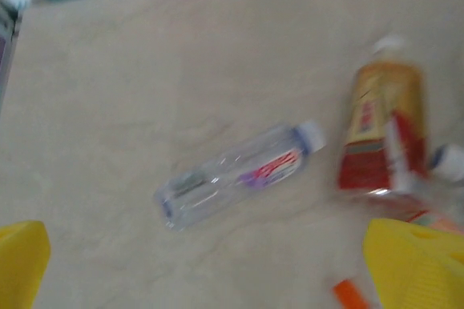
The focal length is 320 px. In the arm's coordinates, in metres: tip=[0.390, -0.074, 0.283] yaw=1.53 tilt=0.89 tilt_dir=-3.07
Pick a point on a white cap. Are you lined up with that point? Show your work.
White cap: at (309, 129)
Spot straight below the gripper: (238, 255)
Offset right in the image ≈ 0.087 m
Offset up in the image ≈ 0.128 m
Image right, in the arm's axes = (cos(yaw), sin(yaw)) = (cos(1.53), sin(1.53)) = (0.041, 0.999)
Image up, in the arm's axes = (-sin(yaw), cos(yaw)) = (-0.999, 0.041)
Move = offset right * image right + offset up * image up = 0.087 * (0.041, 0.999) + 0.128 * (-0.999, 0.041) = (-0.124, 0.092) m
Target = tip + move = (0.390, -0.074) + (-0.124, 0.092) = (0.266, 0.018) m
Length of the move = sqrt((-0.124)^2 + 0.092^2) = 0.154 m
Lined up (within 0.02 m)? 0.154 >= 0.02, so no
